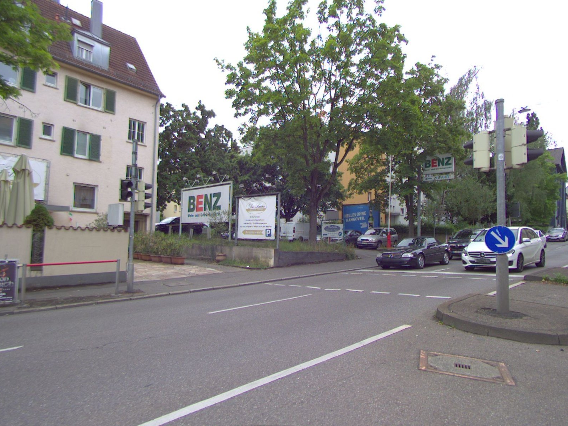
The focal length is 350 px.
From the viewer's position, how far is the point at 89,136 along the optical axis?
19.9 m

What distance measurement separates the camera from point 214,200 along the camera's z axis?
19106mm

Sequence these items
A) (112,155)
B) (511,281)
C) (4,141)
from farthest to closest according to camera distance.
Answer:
(112,155), (4,141), (511,281)

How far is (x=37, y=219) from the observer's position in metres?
9.90

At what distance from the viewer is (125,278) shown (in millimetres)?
9465

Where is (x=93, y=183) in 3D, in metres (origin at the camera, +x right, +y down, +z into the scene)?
(-11.31, -1.67, 20.13)

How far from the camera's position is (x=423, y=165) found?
2551cm

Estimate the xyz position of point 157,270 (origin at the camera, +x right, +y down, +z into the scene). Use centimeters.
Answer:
(-475, 208, 1289)

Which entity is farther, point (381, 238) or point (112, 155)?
point (381, 238)

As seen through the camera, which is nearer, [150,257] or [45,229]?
[45,229]

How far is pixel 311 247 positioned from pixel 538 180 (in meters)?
52.7

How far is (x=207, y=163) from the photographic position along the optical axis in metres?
25.2

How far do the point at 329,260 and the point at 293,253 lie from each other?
1964 mm

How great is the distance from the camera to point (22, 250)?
364 inches

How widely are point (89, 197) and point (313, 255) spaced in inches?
539

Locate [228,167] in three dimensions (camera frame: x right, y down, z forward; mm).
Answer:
(-4390, -3457, 27116)

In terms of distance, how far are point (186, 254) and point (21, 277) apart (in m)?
10.3

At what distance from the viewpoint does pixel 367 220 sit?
31.3 metres

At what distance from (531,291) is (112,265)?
11.3m

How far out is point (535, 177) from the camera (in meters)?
52.4

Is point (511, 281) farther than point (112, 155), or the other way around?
point (112, 155)

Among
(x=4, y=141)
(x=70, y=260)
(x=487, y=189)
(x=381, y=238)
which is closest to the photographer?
(x=70, y=260)

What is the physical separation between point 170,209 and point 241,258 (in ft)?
187
